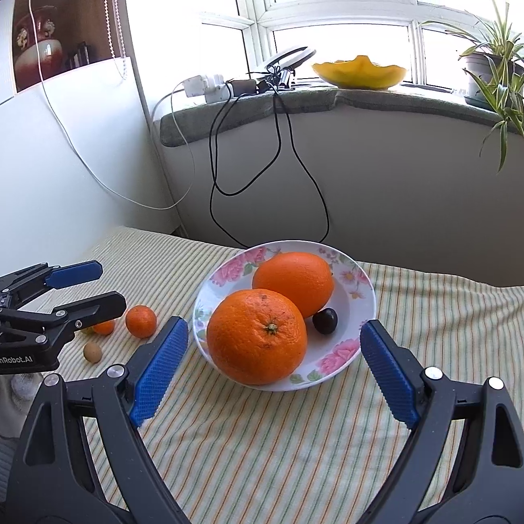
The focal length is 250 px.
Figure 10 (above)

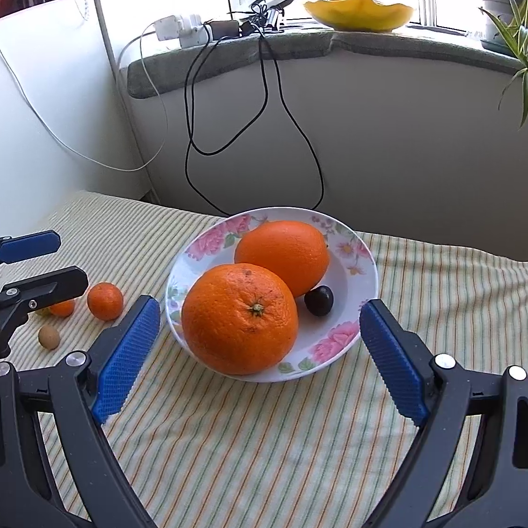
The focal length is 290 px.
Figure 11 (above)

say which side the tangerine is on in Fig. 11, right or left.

left

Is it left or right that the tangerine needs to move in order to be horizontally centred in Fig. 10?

right

